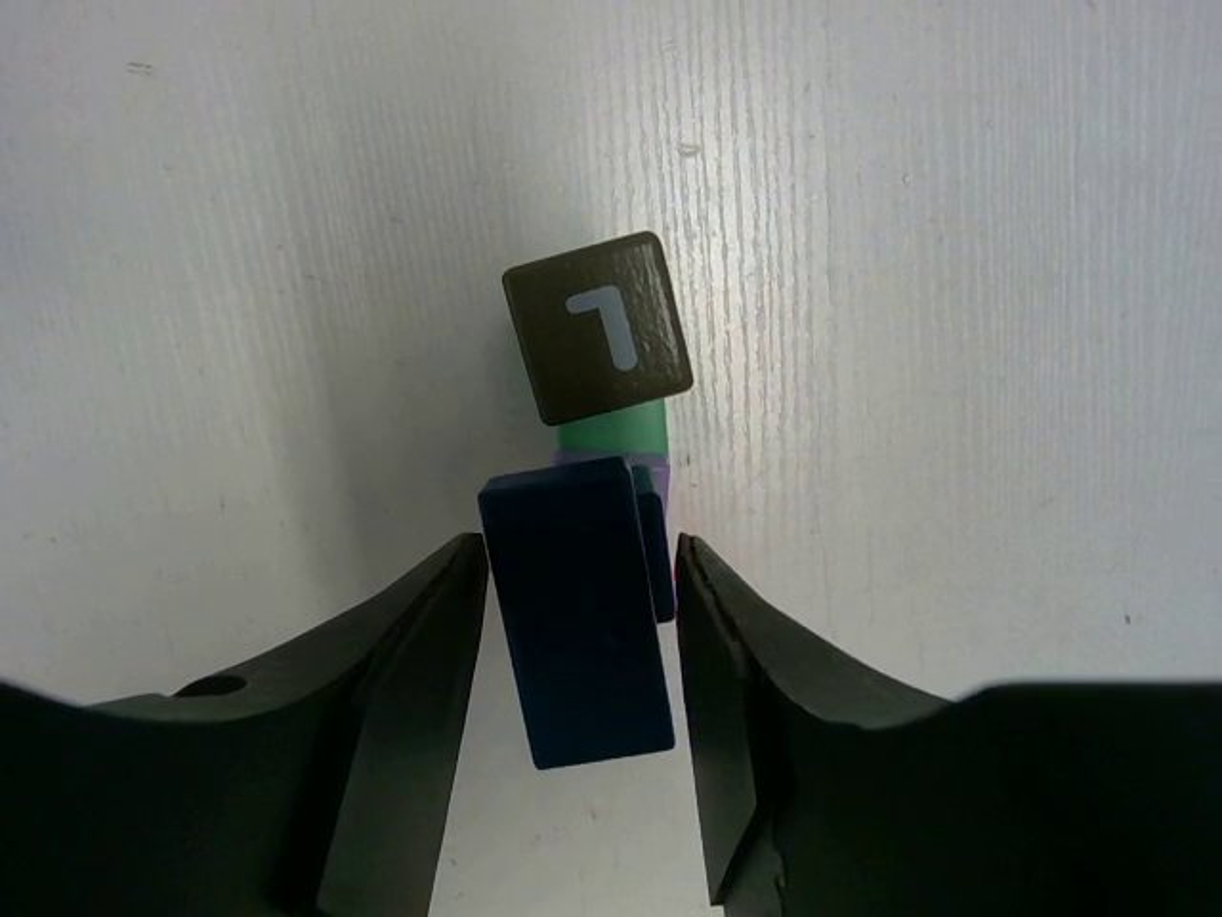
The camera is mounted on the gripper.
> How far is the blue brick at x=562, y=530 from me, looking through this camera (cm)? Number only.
14.2
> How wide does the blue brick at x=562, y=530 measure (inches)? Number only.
1.1
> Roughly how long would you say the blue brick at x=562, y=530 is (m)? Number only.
0.060
